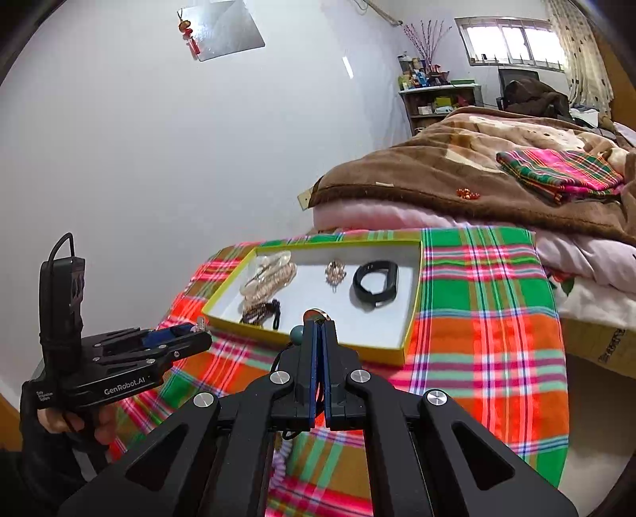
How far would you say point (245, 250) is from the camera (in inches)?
19.46

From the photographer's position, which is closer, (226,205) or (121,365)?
(121,365)

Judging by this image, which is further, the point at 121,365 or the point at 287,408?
the point at 121,365

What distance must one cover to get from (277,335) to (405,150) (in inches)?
23.40

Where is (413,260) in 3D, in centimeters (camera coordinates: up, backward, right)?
(0.8, -28.9, 12.2)

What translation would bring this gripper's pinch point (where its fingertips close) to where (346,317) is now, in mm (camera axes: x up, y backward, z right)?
(-20, -140, 33)

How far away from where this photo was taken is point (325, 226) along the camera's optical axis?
61.2cm

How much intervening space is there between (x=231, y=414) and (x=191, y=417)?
1.3 centimetres

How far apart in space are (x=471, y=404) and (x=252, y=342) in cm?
24.9

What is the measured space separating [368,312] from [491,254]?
0.583 feet

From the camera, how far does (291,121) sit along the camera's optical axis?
3.730 feet

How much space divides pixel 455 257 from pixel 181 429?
316mm

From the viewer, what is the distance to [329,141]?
1335 millimetres

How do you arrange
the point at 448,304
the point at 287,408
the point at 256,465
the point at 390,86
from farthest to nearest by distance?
the point at 390,86 → the point at 448,304 → the point at 287,408 → the point at 256,465

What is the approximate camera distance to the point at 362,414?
0.211 ft

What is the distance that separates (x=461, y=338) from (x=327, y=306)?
158mm

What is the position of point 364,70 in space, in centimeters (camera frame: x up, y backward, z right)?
(148.5, -138.9, 36.5)

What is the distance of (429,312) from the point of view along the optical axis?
0.758 ft

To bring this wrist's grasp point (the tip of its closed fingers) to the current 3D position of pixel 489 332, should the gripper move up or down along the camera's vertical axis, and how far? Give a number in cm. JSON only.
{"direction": "down", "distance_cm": 2.6}

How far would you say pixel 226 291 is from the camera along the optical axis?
1.198 ft

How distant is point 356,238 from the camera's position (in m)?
0.38

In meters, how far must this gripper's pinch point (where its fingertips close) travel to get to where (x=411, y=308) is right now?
0.15

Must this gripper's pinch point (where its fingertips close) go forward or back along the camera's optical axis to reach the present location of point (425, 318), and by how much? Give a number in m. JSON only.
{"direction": "forward", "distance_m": 0.098}

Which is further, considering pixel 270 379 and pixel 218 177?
pixel 218 177

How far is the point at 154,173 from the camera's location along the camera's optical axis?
76.3cm

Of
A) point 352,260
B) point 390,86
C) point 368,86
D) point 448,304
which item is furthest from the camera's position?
point 390,86

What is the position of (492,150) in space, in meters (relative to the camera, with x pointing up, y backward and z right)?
(0.371, -0.563, 0.561)
